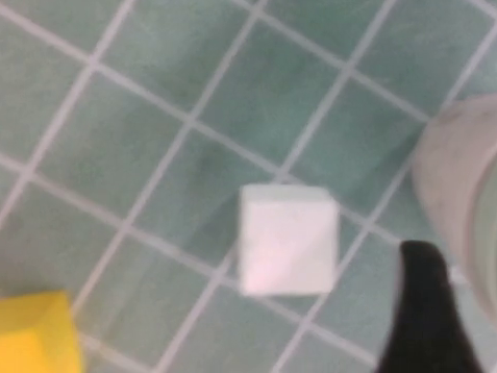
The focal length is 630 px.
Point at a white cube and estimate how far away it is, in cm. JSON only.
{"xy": [288, 240], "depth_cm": 22.2}
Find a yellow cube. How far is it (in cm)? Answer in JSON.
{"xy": [24, 336], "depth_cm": 20.9}
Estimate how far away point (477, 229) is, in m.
0.16
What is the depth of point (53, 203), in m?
0.24
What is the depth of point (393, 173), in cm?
25.2
